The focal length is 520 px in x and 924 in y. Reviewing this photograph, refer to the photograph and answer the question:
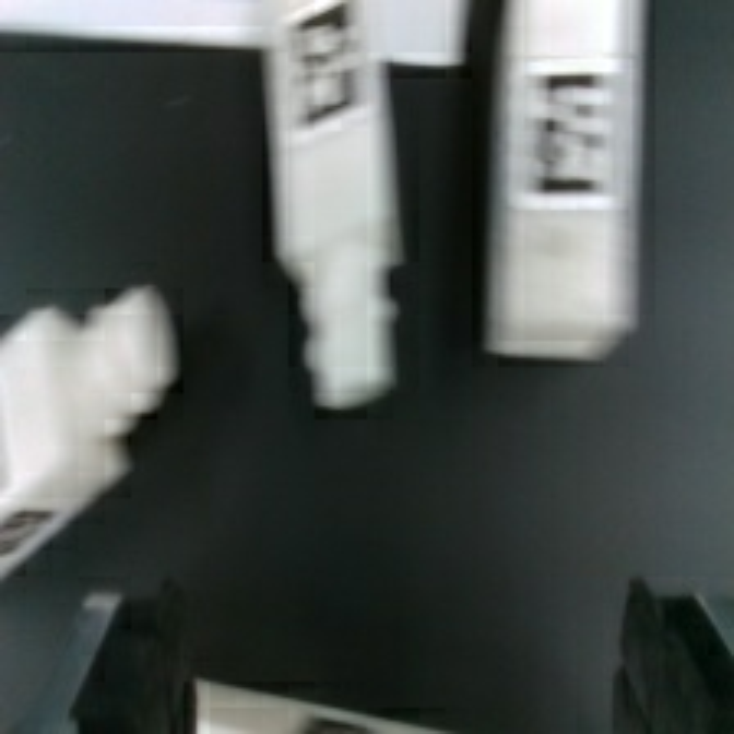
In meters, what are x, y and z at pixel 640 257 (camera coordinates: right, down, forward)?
(0.087, -0.019, 0.169)

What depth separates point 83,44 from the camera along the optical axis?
20.6 centimetres

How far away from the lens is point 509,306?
0.468ft

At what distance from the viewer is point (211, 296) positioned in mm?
188

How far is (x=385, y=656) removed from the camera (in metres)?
0.168

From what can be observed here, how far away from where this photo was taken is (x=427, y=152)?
0.596ft

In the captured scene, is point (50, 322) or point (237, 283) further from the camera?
point (237, 283)

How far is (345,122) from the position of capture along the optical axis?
0.511 feet

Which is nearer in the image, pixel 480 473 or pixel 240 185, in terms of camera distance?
pixel 480 473

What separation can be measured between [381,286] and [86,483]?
10.2cm

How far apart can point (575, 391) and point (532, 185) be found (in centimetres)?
4.6

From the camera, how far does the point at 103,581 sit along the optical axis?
184 millimetres

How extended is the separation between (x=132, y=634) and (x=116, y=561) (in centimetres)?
12.6

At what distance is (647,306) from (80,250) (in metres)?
0.202

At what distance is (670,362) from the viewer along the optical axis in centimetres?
16.5

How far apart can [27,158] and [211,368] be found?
93 millimetres

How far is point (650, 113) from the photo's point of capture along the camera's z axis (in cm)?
17.3

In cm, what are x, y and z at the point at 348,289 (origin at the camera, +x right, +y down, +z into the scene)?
(-0.7, -1.2, 15.8)

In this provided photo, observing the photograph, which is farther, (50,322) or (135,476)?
(135,476)

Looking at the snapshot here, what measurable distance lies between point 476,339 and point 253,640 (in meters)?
0.094

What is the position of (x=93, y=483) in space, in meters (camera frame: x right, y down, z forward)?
(-0.092, 0.023, 0.172)
